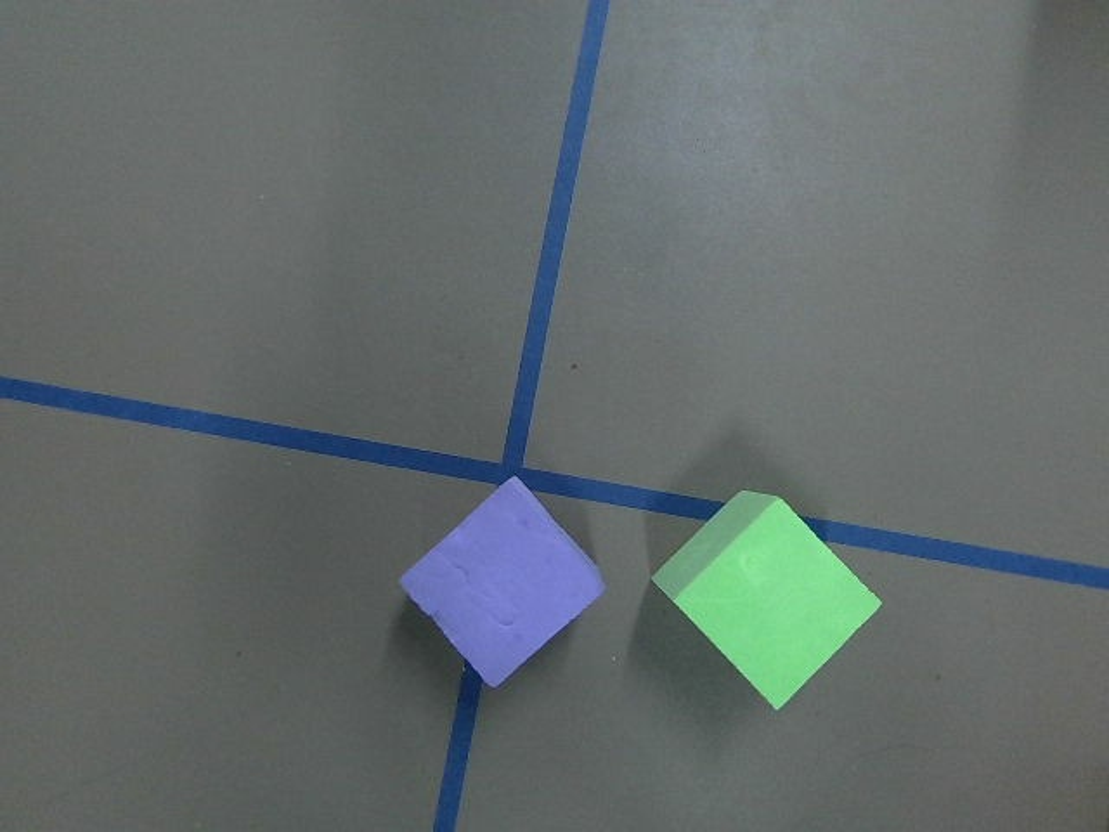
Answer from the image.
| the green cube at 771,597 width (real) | 7.7 centimeters |
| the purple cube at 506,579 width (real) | 6.2 centimeters |
